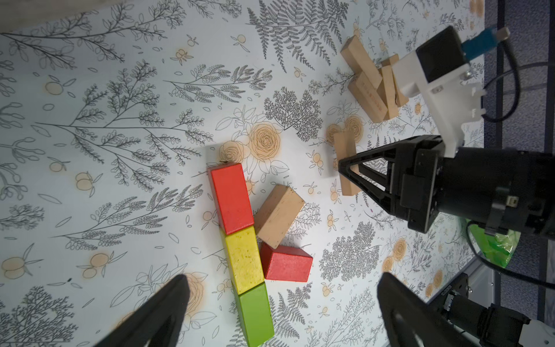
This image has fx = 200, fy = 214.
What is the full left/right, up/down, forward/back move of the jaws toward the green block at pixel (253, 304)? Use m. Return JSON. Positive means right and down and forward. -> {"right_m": -0.028, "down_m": 0.116, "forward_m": 0.059}
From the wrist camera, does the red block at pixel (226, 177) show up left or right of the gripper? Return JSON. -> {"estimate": "left"}
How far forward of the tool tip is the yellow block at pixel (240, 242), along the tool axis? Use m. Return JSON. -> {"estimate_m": 0.078}
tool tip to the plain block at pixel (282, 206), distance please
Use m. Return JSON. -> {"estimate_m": 0.117}
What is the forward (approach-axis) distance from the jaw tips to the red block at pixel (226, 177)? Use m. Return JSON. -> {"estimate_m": 0.097}
